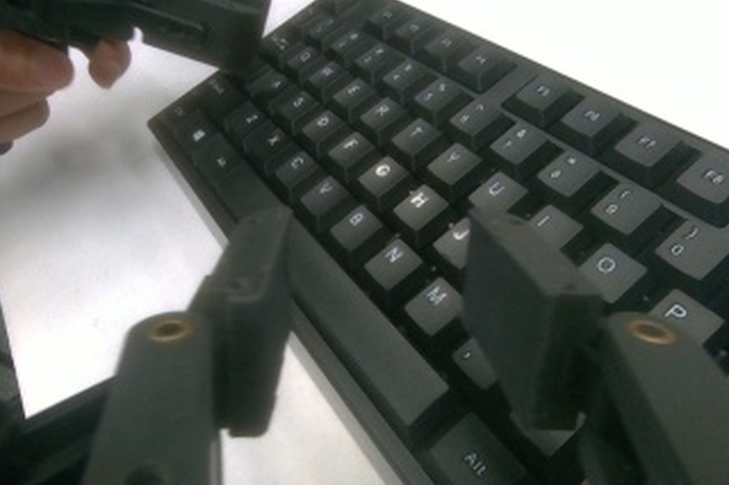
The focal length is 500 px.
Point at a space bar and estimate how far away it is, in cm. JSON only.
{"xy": [406, 388], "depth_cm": 12.7}
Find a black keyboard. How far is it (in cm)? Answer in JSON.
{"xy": [392, 126], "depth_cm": 18.4}
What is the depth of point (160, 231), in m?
0.211
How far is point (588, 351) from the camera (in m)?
0.070
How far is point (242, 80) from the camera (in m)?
0.230
